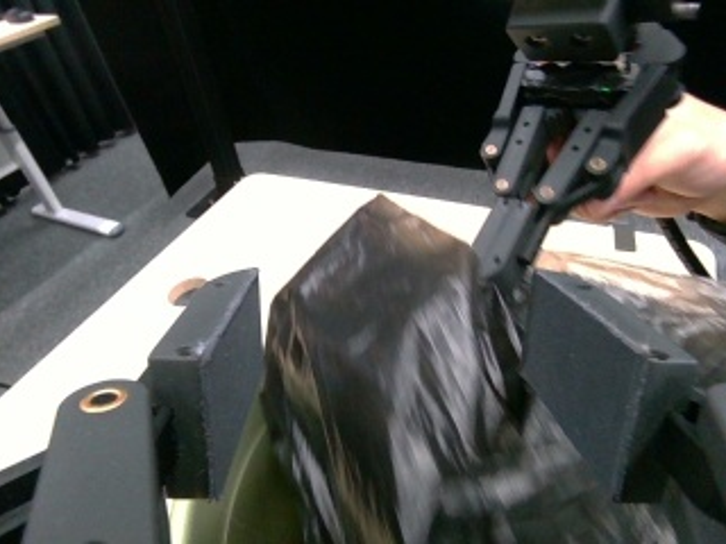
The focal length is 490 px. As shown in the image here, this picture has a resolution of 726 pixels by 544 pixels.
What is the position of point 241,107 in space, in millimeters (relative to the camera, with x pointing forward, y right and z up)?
(1730, -430, 582)

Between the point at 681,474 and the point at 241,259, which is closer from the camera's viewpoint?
the point at 681,474

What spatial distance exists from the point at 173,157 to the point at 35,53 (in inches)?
39.25

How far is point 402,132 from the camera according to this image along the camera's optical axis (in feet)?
5.037

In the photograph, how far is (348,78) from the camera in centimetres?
149.4

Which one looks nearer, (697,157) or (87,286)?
(697,157)

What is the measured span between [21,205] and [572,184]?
2487 mm

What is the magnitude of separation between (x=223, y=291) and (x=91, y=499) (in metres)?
0.045

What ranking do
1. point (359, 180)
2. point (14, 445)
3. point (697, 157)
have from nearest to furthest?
point (697, 157)
point (14, 445)
point (359, 180)

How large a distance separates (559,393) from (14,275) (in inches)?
82.19

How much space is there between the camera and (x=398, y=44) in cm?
136.7

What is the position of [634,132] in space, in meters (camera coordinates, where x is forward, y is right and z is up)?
(0.198, 0.108, 0.056)

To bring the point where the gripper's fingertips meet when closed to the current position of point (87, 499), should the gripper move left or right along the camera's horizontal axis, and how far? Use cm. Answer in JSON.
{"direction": "left", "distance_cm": 3.4}

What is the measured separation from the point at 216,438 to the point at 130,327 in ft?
1.657

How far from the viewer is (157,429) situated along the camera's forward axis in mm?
63

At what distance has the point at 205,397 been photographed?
68mm

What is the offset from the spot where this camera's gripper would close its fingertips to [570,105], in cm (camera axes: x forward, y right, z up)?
(10.2, 8.3, 8.0)

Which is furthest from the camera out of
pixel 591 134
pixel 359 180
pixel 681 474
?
pixel 359 180

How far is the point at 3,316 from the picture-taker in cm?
157.2

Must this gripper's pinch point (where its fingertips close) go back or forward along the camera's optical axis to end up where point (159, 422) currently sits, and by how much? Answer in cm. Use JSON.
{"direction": "back", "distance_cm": 4.9}

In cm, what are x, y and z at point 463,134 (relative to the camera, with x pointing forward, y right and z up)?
(146.0, 29.8, 40.5)

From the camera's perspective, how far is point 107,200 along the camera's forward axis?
2042mm

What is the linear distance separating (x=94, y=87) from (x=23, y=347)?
1.431m

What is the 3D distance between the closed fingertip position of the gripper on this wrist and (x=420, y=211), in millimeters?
515

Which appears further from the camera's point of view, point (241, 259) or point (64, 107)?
point (64, 107)

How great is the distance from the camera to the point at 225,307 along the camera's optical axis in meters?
0.081

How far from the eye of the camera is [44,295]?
64.03 inches
